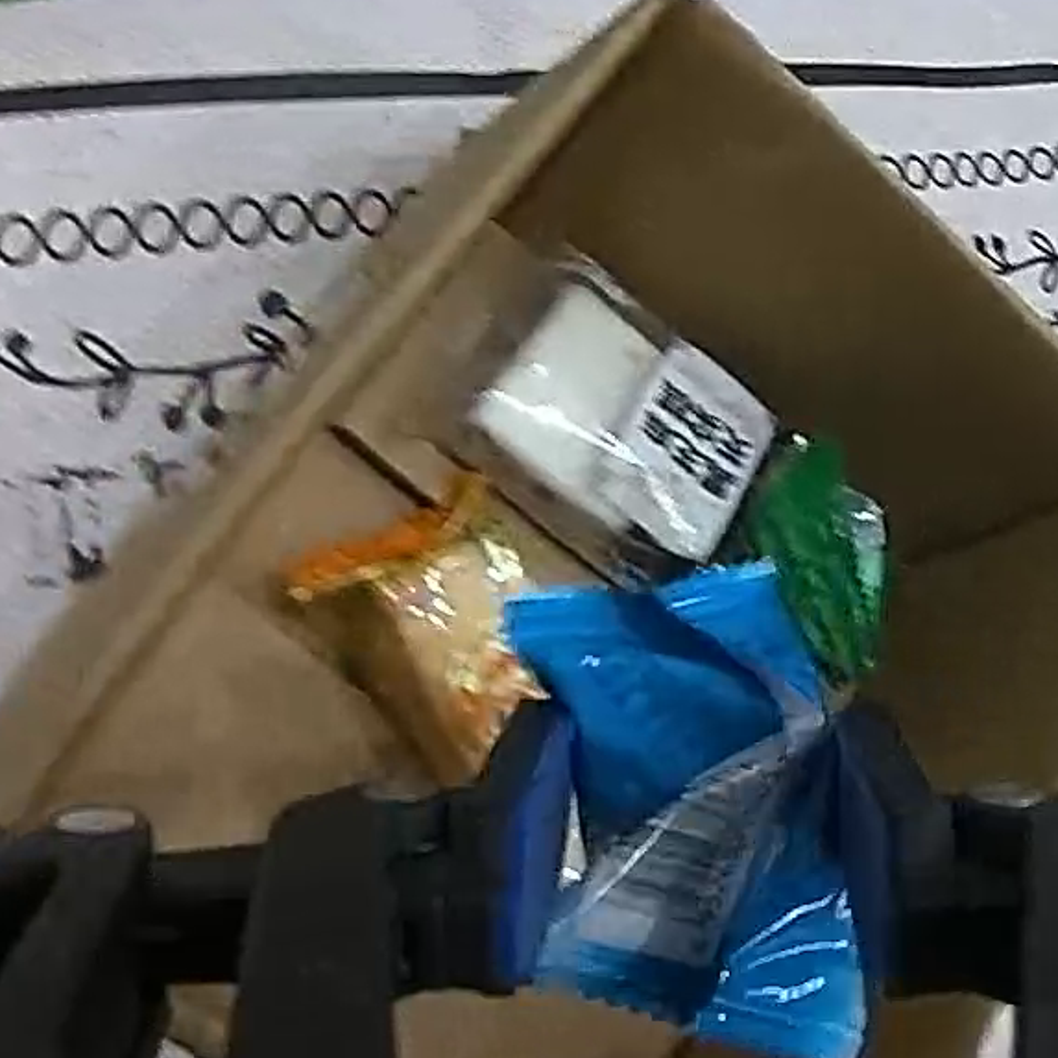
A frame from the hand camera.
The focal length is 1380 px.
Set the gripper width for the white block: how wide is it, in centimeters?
5.9
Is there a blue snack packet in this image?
Yep
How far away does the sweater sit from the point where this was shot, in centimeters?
Can't see any sweater
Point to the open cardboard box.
x=1025, y=377
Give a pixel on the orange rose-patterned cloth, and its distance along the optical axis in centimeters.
Not in frame
